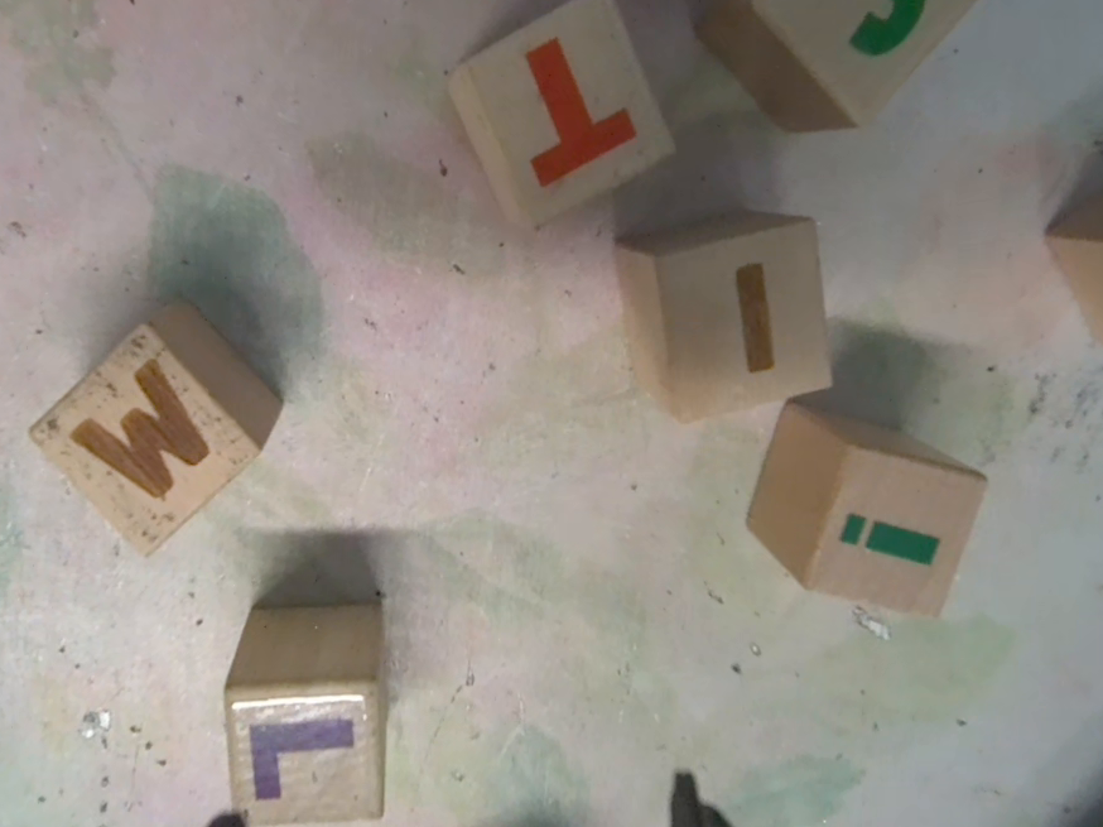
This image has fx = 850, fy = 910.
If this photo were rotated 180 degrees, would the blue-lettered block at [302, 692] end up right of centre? yes
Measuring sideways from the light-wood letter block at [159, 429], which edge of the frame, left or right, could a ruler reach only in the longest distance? right
